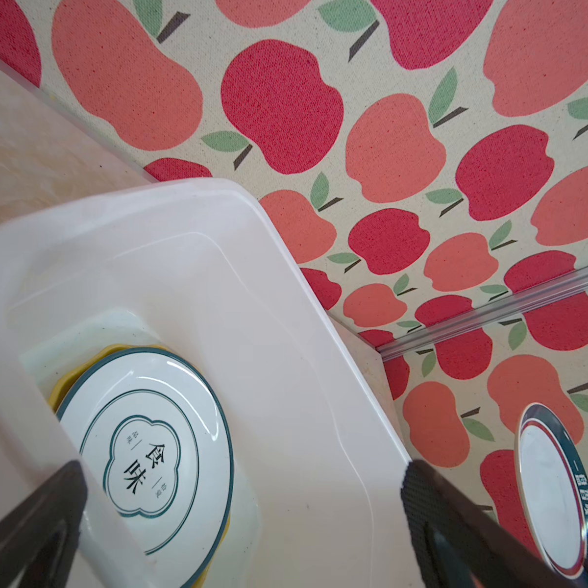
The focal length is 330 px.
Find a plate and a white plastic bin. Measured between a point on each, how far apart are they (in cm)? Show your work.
Plate: pixel (140, 415), depth ≈ 28.1 cm
White plastic bin: pixel (166, 264), depth ≈ 28.9 cm
Difference across the image ≈ 12.3 cm
Depth difference = 28.9 - 28.1 = 0.8 cm
Distance = sqrt(difference across the image^2 + depth difference^2) = sqrt(12.3^2 + 0.8^2) = 12.3 cm
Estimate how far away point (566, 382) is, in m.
0.67
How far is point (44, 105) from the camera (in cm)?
38.3
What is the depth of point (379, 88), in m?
0.44
